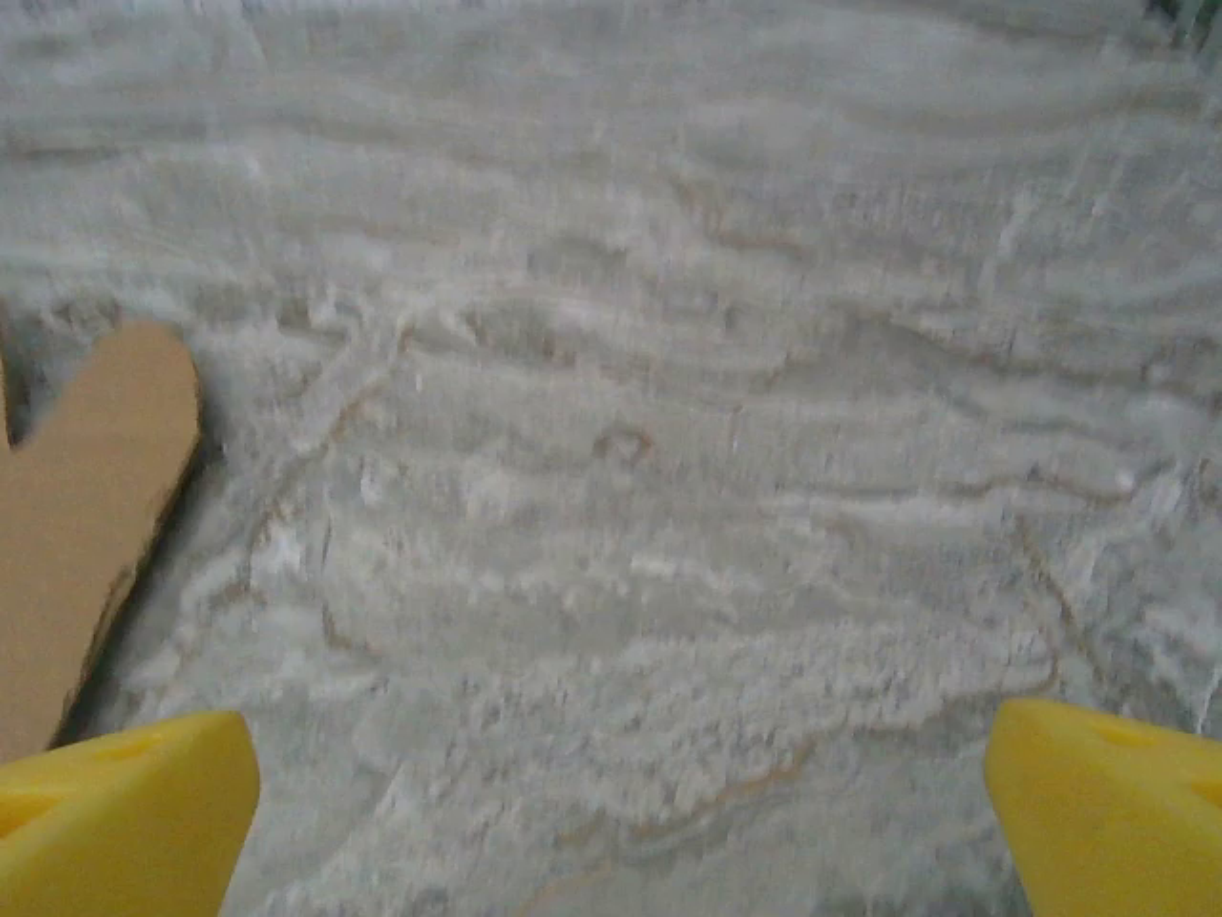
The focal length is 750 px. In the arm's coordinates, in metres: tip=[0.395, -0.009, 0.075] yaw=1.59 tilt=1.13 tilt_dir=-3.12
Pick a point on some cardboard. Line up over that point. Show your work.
Cardboard: at (90, 486)
Going straight down, the gripper lands at: (630, 845)
Gap right in the picture ≈ -0.137 m
Gap up in the picture ≈ 0.087 m
Picture right, in the arm's axes = (cos(yaw), sin(yaw)) = (cos(1.59), sin(1.59)) = (-0.019, 1.000)
Picture up, in the arm's axes = (-sin(yaw), cos(yaw)) = (-1.000, -0.019)
Move = gap right × picture right + gap up × picture up = -0.137 × (-0.019, 1.000) + 0.087 × (-1.000, -0.019) = (-0.084, -0.139) m
Goal = tip + move = (0.395, -0.009) + (-0.084, -0.139) = (0.311, -0.148) m
Distance to move = √((-0.084)² + (-0.139)²) = 0.162 m
Lined up before the move (within 0.02 m)? 0.162 ≥ 0.02, so no
